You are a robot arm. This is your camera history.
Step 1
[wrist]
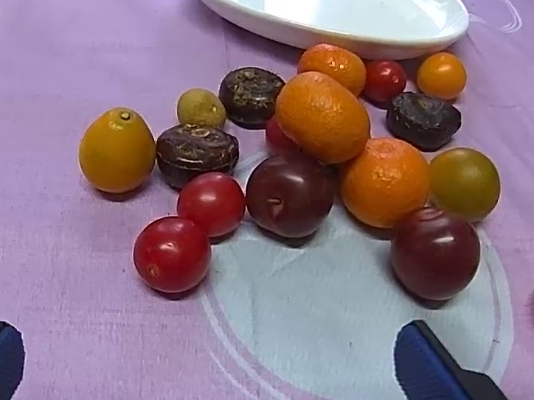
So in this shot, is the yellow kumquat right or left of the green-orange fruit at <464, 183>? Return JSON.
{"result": "left"}
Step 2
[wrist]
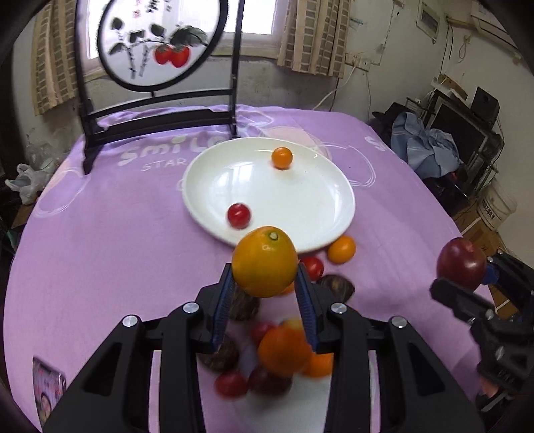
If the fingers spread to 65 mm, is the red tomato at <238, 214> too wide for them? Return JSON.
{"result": false}
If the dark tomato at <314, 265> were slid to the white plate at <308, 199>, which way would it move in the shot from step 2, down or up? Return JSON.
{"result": "up"}
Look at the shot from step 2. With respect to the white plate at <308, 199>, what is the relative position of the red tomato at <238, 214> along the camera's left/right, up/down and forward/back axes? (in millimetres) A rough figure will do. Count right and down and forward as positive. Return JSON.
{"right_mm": -102, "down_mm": 26, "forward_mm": -72}
